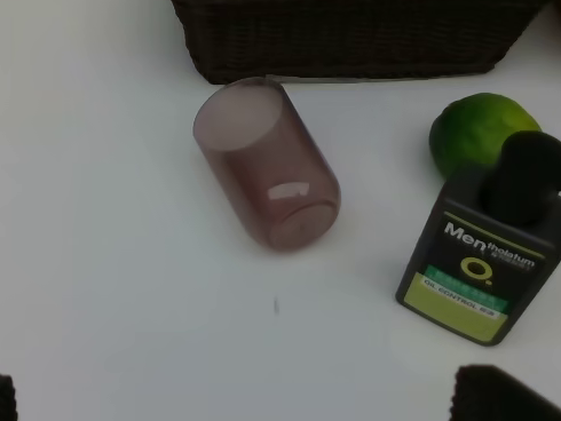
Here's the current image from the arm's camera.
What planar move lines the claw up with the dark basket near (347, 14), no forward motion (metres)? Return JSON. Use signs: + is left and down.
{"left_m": -0.089, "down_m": -0.021}

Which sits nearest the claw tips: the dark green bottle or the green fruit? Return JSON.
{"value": "dark green bottle"}

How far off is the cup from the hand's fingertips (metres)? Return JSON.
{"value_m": 0.294}

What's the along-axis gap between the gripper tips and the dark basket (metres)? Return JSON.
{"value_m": 0.386}

